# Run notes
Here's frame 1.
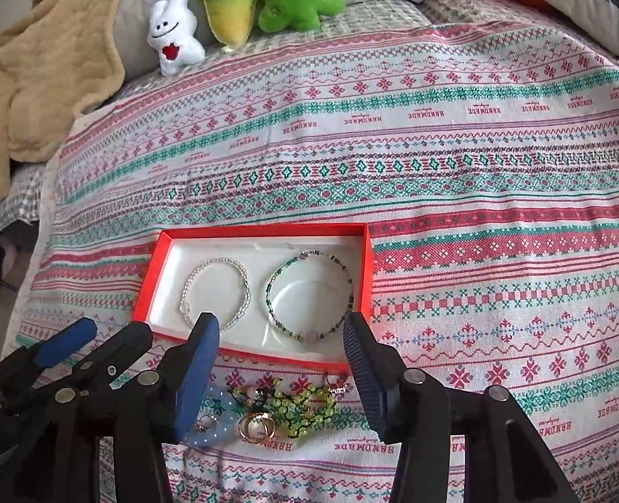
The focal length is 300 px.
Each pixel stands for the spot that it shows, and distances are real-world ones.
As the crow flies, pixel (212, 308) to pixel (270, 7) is 539 mm.
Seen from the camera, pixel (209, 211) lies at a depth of 304 mm.
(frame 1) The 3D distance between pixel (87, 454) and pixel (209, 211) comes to 280 mm.
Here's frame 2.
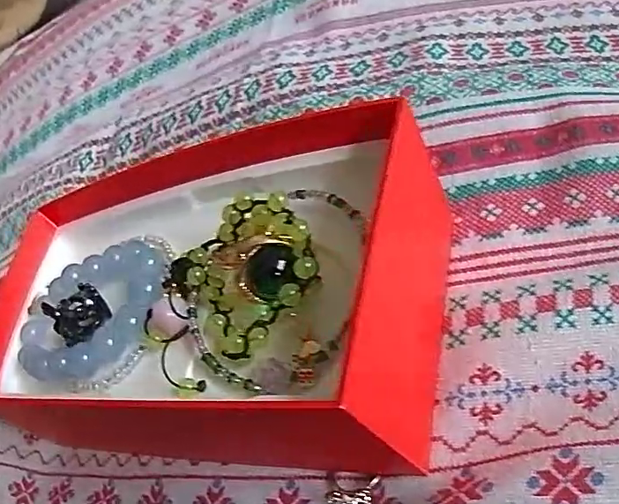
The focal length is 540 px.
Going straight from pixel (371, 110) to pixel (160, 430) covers 109 mm.
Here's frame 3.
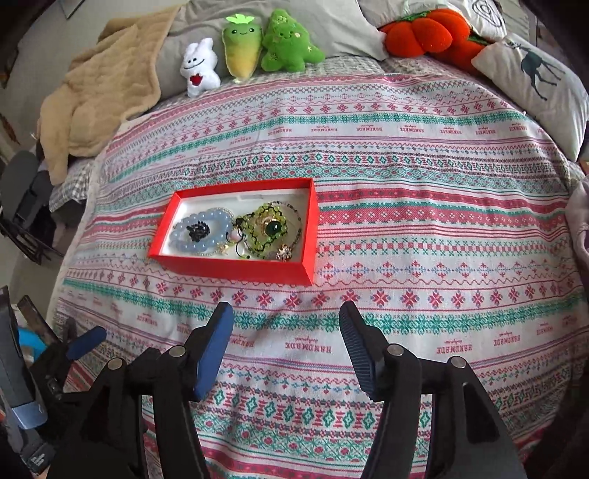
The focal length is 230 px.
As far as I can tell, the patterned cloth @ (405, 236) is 216 mm from the camera.
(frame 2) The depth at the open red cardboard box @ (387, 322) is 125 mm.
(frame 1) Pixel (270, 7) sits 418 mm from the camera.
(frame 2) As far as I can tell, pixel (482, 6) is 255 mm from the camera.
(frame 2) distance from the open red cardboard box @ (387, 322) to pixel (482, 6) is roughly 208 mm
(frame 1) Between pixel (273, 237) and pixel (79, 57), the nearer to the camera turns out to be pixel (273, 237).
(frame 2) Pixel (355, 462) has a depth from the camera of 137 mm.
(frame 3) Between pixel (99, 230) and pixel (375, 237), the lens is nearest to pixel (375, 237).
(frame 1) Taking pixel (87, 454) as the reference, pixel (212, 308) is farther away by 174 mm.
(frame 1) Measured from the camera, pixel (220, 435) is 196 mm away.
